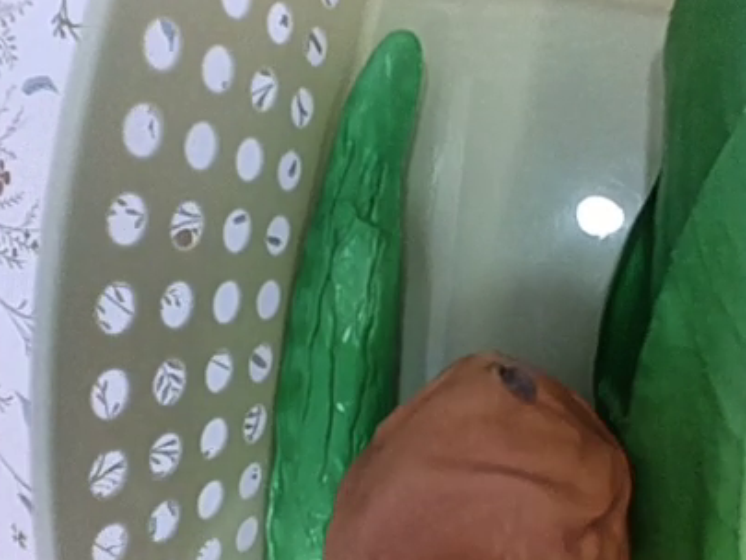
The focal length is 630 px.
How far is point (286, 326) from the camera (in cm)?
14.2
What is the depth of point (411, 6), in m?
0.147
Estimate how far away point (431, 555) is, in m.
0.081
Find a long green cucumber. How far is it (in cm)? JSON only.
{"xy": [339, 354], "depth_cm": 13.5}
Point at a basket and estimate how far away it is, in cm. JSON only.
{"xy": [181, 26], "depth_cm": 9.2}
